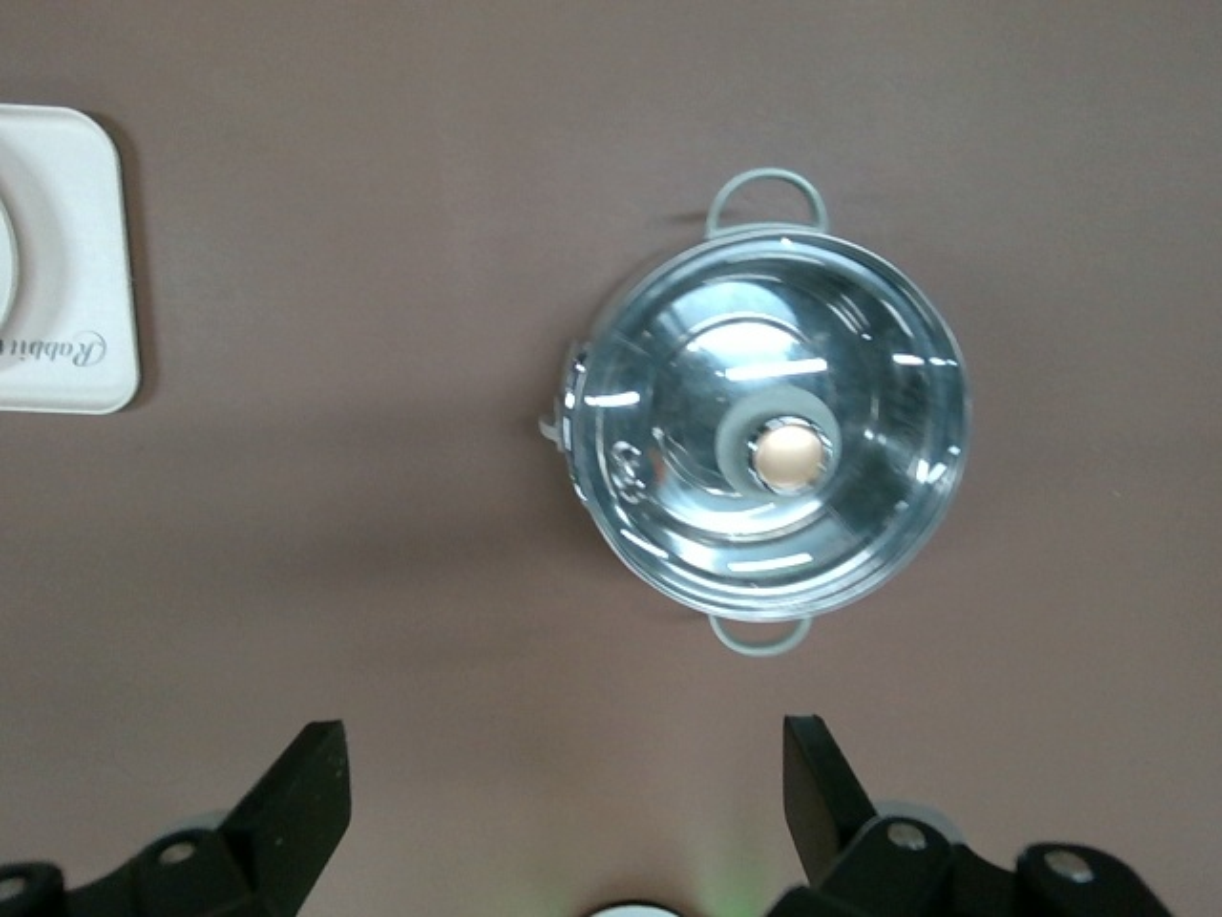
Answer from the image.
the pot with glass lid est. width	25 cm
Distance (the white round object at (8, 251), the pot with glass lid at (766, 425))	57 cm
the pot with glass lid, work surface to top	18 cm
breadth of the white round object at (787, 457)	4 cm
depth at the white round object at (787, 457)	39 cm
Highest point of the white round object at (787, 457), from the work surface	18 cm
